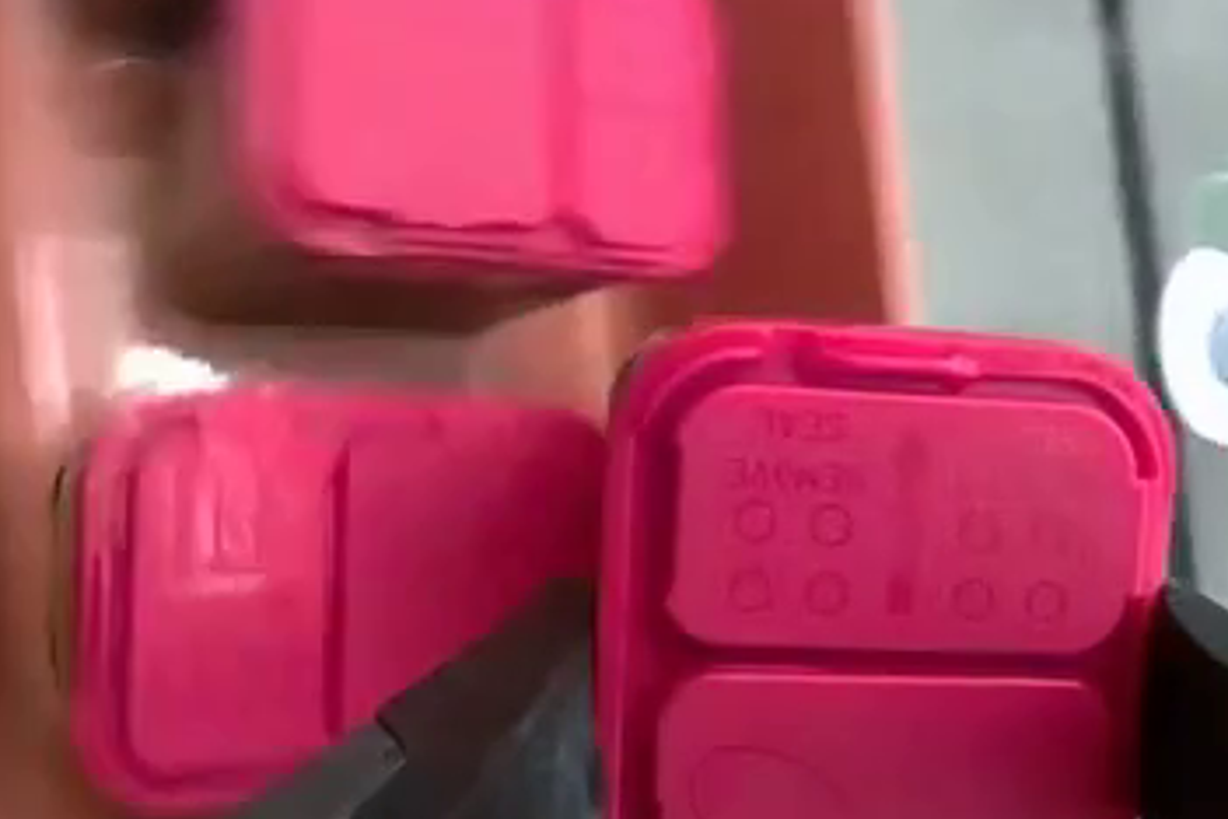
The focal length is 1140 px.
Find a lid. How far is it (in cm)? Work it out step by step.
Pixel: (474, 75)
Opposite edges: (231, 62), (713, 91)
Apparent span = sqrt((713 - 231)^2 + (91 - 62)^2) = 483 px
Real span ≈ 6.4 cm
Depth = focal length * real span / apparent span = 1140 * 6.4 / 483 = 15.1 cm
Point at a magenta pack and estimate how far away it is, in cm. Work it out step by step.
Pixel: (886, 509)
Opposite edges: (600, 683), (1139, 708)
Apparent span = sqrt((1139 - 600)^2 + (708 - 683)^2) = 540 px
Real span ≈ 4.2 cm
Depth = focal length * real span / apparent span = 1140 * 4.2 / 540 = 8.9 cm
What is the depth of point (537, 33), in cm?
14.9
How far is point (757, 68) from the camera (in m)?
0.189
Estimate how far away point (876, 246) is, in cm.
18.2
